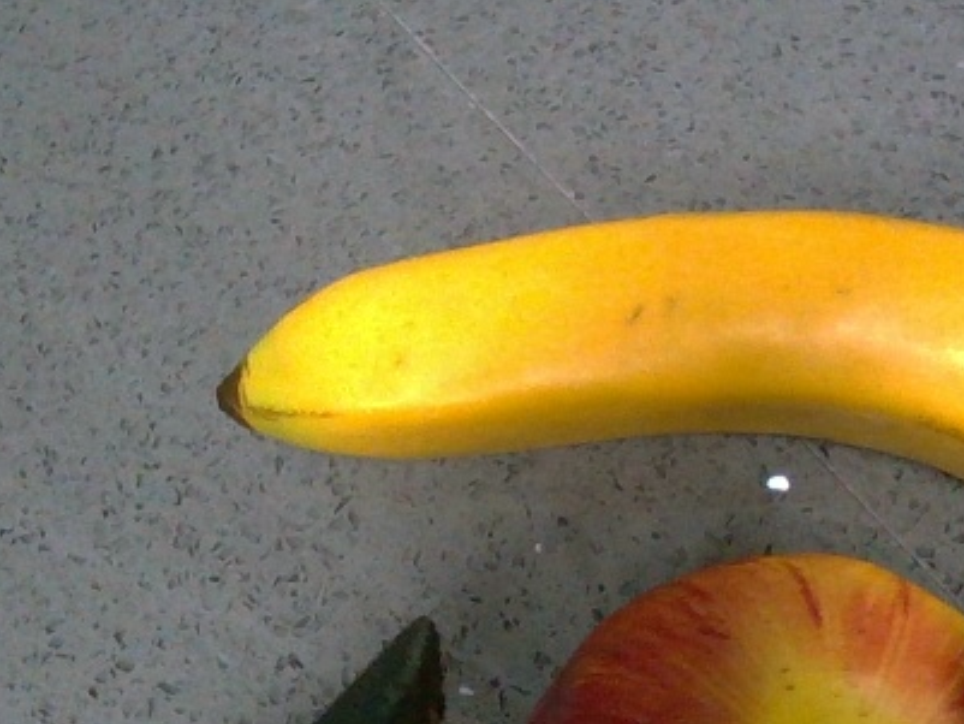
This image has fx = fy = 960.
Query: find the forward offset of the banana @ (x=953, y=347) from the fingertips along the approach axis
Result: 5.1 centimetres
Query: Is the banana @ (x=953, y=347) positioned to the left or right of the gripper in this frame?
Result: right
